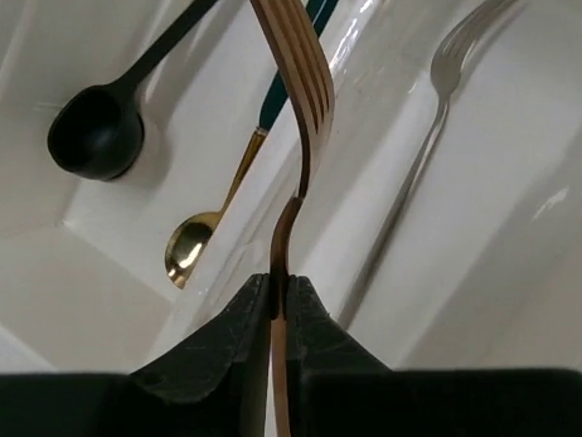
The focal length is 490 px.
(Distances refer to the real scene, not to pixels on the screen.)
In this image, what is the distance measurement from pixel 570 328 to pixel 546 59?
0.13 metres

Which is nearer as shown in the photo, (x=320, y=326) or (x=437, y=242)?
(x=320, y=326)

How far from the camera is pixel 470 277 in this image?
25.3 cm

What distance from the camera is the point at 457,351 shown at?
260 mm

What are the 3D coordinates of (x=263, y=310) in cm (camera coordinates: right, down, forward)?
(-0.7, 2.3, 12.3)

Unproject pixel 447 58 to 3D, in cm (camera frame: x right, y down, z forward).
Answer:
(7.7, -7.8, 24.2)

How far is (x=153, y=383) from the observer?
7.0cm

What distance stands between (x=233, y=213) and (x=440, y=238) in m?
0.12

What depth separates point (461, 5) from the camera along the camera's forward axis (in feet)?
0.78

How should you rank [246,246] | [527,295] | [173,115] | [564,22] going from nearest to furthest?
[246,246] → [564,22] → [527,295] → [173,115]

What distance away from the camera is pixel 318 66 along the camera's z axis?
120mm

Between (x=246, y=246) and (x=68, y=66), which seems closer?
(x=246, y=246)

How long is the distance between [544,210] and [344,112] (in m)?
0.11

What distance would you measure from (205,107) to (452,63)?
0.440 ft

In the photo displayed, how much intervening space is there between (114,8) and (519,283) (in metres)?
0.25

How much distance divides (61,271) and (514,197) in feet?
0.82

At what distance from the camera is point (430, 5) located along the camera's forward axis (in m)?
0.24

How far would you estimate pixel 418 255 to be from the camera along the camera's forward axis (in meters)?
0.26

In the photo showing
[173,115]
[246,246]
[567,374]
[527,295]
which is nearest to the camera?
[567,374]

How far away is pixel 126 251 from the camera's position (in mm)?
308

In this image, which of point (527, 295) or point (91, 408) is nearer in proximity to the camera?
point (91, 408)

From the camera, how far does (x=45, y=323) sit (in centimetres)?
24.1

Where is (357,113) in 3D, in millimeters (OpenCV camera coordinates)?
(34, -54, 257)
